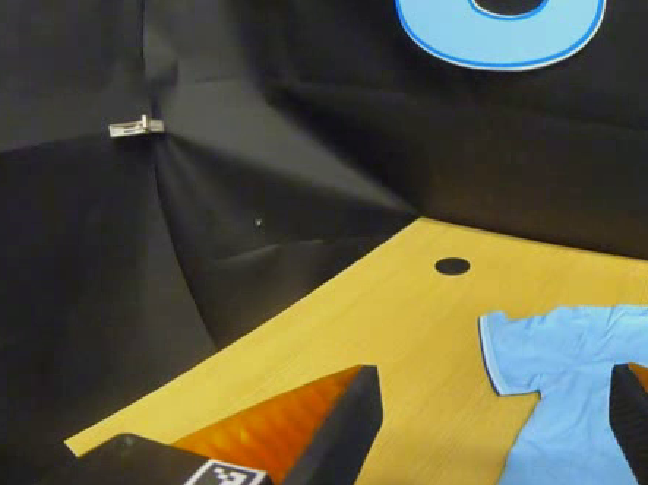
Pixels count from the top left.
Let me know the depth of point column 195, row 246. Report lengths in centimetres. 88.0 centimetres
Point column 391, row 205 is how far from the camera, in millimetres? 842 millimetres
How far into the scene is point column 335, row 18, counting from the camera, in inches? 24.7 inches
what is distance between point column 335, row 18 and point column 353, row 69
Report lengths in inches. 3.6 inches
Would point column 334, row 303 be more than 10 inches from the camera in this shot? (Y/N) Y
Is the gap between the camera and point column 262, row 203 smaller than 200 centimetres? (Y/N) Y
